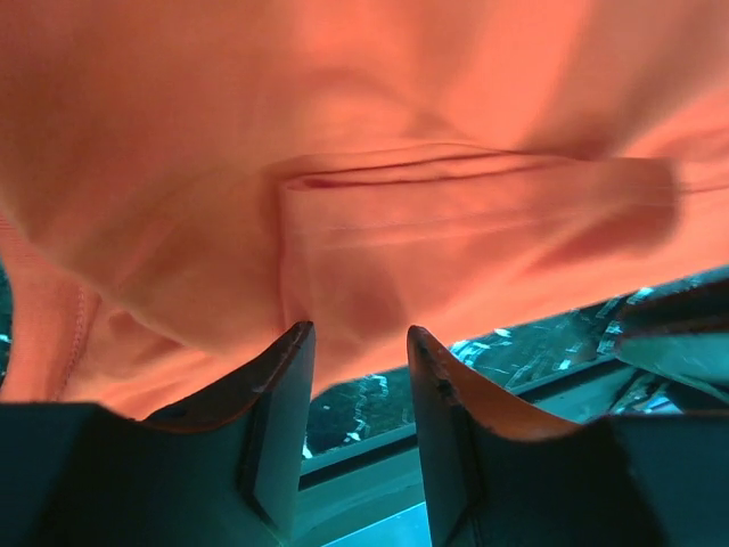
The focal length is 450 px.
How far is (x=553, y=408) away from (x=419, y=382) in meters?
0.36

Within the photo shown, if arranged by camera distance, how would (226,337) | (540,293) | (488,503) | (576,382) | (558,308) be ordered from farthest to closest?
1. (576,382)
2. (558,308)
3. (540,293)
4. (226,337)
5. (488,503)

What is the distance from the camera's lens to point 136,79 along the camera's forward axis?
9.8cm

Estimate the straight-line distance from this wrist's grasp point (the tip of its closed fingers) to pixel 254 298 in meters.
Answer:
0.04

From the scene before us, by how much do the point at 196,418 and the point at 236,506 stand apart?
1.5 centimetres

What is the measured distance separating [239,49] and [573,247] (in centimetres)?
16.9

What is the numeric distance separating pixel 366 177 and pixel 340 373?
3.53 inches

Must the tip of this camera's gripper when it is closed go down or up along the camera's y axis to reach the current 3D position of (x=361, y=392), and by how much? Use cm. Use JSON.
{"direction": "down", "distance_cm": 4.7}

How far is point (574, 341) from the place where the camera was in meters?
0.35

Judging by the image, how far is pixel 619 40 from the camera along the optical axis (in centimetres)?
15.4

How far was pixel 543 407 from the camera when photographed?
0.41 metres

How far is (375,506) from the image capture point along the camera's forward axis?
38.7 centimetres

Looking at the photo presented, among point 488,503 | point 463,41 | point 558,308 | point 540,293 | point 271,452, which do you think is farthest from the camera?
point 558,308

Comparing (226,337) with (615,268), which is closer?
(226,337)

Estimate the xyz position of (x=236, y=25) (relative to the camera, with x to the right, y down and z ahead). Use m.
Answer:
(-0.029, -0.056, 0.098)

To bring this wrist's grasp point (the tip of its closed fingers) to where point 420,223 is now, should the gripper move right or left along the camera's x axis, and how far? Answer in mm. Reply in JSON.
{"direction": "right", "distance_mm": 22}

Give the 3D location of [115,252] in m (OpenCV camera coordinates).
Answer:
(-0.067, -0.007, 0.117)

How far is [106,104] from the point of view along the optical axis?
0.323ft

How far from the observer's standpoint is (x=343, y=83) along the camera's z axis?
117 mm

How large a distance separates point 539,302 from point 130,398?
206 millimetres

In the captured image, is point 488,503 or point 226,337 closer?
point 488,503

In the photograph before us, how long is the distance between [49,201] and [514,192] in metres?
0.15

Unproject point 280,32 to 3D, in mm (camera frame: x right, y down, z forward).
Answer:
(-20, -57, 103)

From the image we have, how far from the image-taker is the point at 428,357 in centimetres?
11.1

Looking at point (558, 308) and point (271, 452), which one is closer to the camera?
point (271, 452)

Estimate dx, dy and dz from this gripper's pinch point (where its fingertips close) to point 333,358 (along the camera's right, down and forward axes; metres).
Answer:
(-0.012, 0.014, 0.032)

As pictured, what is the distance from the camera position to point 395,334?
7.48 inches
